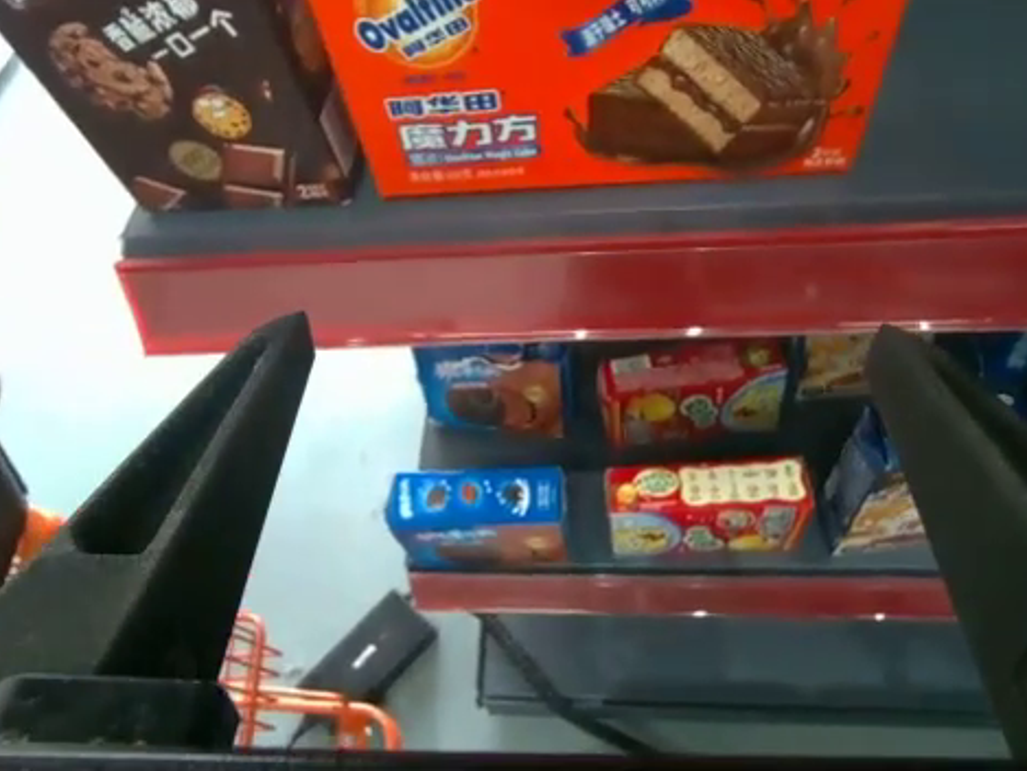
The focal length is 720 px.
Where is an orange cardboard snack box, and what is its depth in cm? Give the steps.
Location: (587, 82)
Edge pixels: (342, 89), (877, 89)
Size in the image = 877 - 342 = 535 px
Physical size: about 17.5 cm
Distance = focal length * physical size / size in the image = 720 * 17.5 / 535 = 23.6 cm
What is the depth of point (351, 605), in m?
1.117
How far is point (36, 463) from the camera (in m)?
1.350
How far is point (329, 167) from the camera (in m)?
0.268
